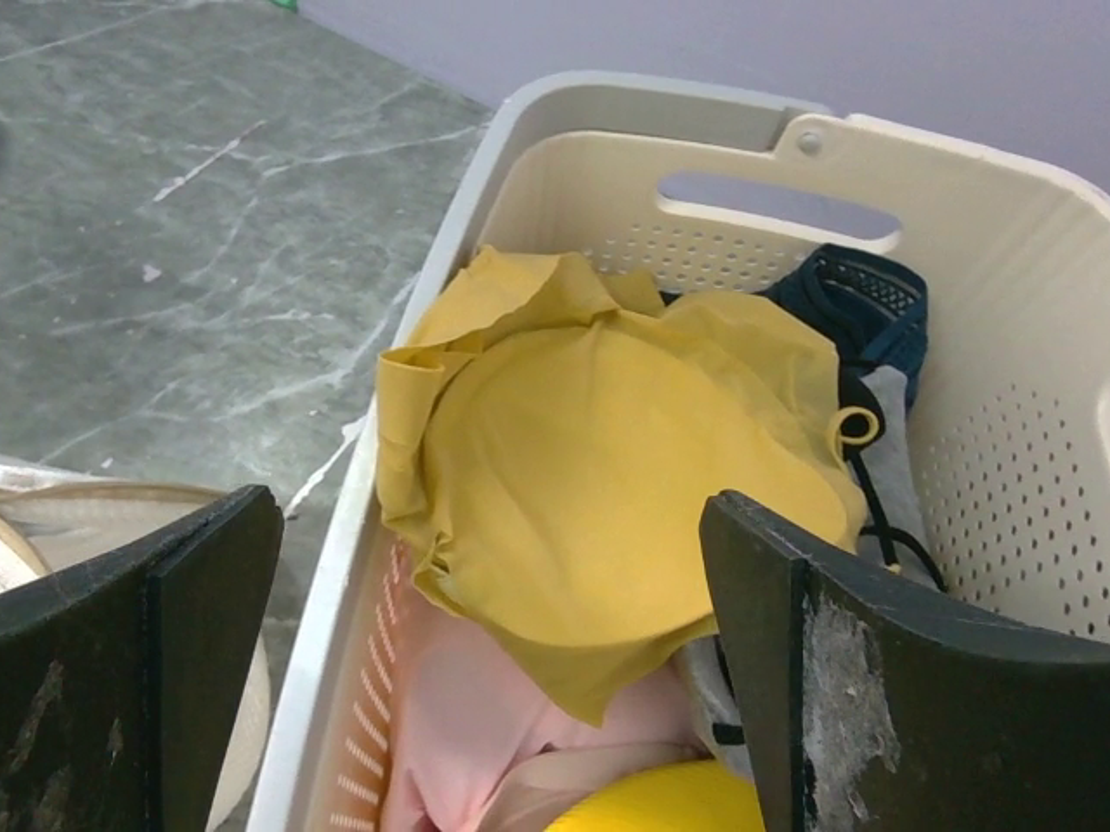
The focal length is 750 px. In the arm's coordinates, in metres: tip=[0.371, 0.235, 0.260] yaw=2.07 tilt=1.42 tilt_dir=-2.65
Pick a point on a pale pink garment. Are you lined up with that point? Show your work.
Pale pink garment: pixel (481, 728)
Spot straight below the gripper: (477, 600)
Gap right in the image ≈ 0.005 m
Gap up in the image ≈ -0.022 m
Image right, in the arm's axes = (cos(yaw), sin(yaw)) = (cos(2.07), sin(2.07)) = (-0.479, 0.878)
Image up, in the arm's axes = (-sin(yaw), cos(yaw)) = (-0.878, -0.479)
Move = gap right × image right + gap up × image up = 0.005 × (-0.479, 0.878) + (-0.022) × (-0.878, -0.479) = (0.017, 0.015) m
Target = tip + move = (0.371, 0.235) + (0.017, 0.015) = (0.388, 0.250) m
Length of the move = √(0.017² + 0.015²) = 0.023 m
Lined up (within 0.02 m)? 0.023 ≥ 0.02, so no
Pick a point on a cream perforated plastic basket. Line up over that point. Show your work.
Cream perforated plastic basket: pixel (984, 174)
Spot straight below the gripper: (477, 600)
Gap right in the image ≈ 0.204 m
Gap up in the image ≈ 0.187 m
Image right, in the arm's axes = (cos(yaw), sin(yaw)) = (cos(2.07), sin(2.07)) = (-0.479, 0.878)
Image up, in the arm's axes = (-sin(yaw), cos(yaw)) = (-0.878, -0.479)
Move = gap right × image right + gap up × image up = 0.204 × (-0.479, 0.878) + 0.187 × (-0.878, -0.479) = (-0.262, 0.090) m
Target = tip + move = (0.371, 0.235) + (-0.262, 0.090) = (0.109, 0.325) m
Length of the move = √((-0.262)² + 0.090²) = 0.277 m
Lined up already (within 0.02 m)? 0.277 ≥ 0.02, so no
